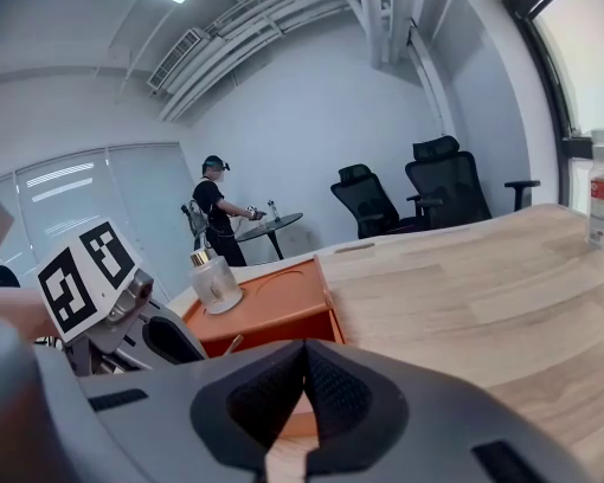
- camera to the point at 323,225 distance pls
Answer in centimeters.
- 216.3 cm.
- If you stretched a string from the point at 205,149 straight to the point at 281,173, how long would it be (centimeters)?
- 130.6 cm.
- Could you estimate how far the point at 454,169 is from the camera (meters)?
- 0.944 m.
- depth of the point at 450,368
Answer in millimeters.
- 119 mm.
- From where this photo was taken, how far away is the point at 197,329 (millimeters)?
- 223 mm.
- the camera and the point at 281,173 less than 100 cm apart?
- No.
